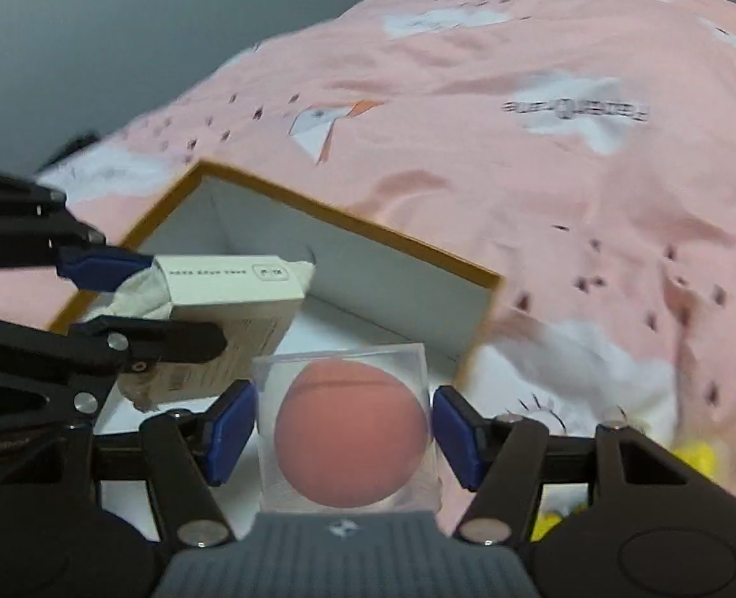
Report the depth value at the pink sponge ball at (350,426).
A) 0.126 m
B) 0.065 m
A

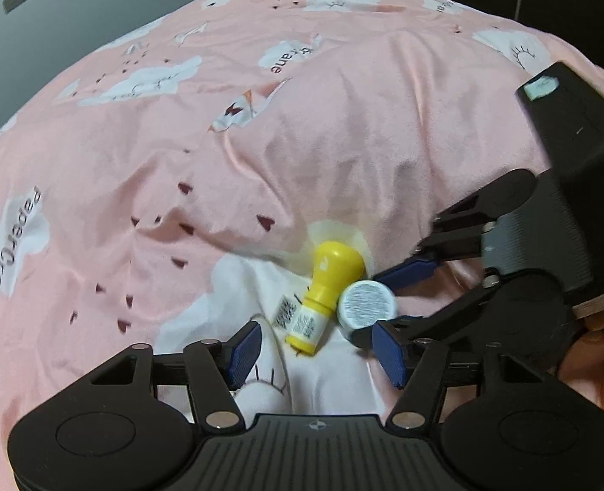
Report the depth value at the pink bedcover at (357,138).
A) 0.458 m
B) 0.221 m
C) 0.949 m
B

